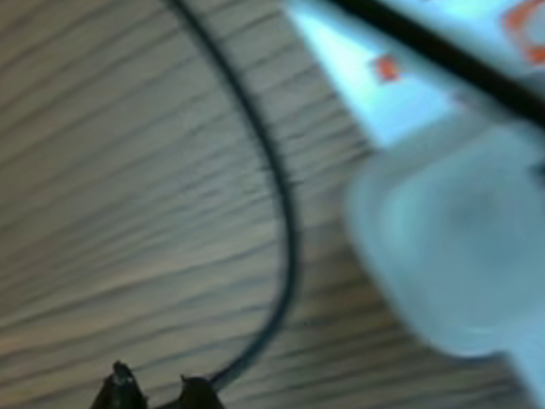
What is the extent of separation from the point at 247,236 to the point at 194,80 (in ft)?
0.174

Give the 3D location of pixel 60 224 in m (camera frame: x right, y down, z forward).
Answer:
(-0.074, 0.007, 0.215)

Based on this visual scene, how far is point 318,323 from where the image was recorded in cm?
20.8

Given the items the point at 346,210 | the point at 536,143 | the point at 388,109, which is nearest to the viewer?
the point at 536,143

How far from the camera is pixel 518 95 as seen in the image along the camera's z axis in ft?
0.455

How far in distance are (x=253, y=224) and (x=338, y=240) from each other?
27 millimetres

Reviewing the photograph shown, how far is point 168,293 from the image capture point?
8.40 inches

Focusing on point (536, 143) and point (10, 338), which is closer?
point (536, 143)

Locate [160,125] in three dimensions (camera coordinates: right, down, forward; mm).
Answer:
(-37, -26, 207)

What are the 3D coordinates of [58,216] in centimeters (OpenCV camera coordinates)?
(-7.4, 0.4, 21.5)

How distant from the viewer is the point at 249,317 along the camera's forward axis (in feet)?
0.693

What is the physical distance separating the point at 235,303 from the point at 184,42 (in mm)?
86

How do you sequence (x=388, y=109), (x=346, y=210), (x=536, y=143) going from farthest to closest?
1. (x=346, y=210)
2. (x=388, y=109)
3. (x=536, y=143)

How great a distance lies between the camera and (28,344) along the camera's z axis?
0.221 meters

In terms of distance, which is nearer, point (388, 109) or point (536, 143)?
point (536, 143)

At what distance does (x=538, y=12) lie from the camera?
0.168m

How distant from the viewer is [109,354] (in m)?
0.218

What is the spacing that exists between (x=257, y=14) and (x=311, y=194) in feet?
0.193

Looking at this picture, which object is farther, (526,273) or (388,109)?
(388,109)

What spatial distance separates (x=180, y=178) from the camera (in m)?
0.209

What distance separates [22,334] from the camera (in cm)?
22.1

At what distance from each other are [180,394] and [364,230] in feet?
0.332

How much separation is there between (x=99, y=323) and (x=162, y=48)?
0.096 m
